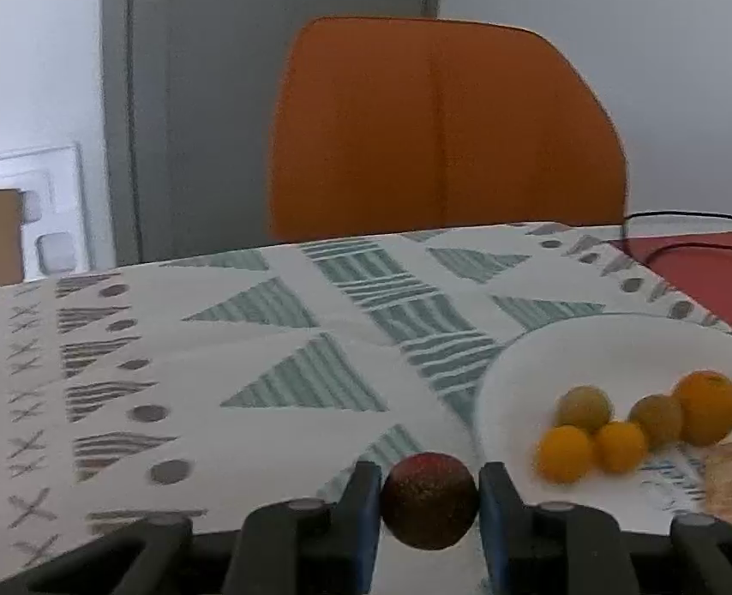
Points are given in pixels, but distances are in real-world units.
the spot at pixel (608, 506) distance from the spot at pixel (84, 284) = 34.9 centimetres
camera-to-spot at pixel (601, 368) distance = 30.6 centimetres
which nearer the spot at pixel (347, 380) or the spot at pixel (391, 553) = the spot at pixel (391, 553)
more distant of the spot at pixel (373, 106) / the spot at pixel (727, 39) = the spot at pixel (727, 39)
nearest to cam (the spot at pixel (608, 506)|the spot at pixel (84, 284)) = the spot at pixel (608, 506)
